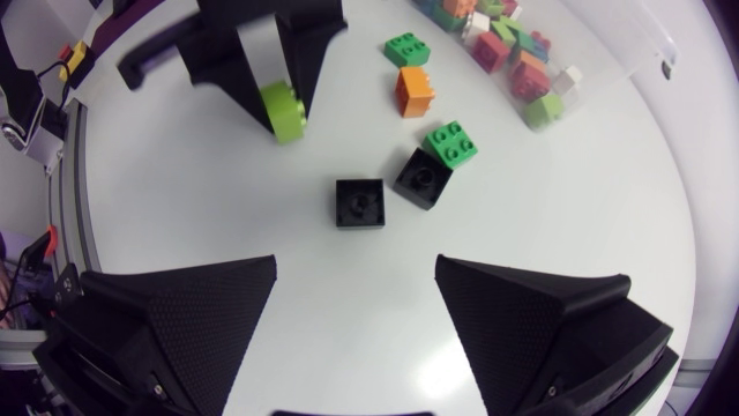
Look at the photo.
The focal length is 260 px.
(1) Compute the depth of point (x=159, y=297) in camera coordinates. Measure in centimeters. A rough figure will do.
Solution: 4 centimetres
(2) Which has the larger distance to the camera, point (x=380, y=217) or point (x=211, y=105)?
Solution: Point (x=211, y=105)
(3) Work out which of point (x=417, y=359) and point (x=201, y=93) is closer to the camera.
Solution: Point (x=417, y=359)
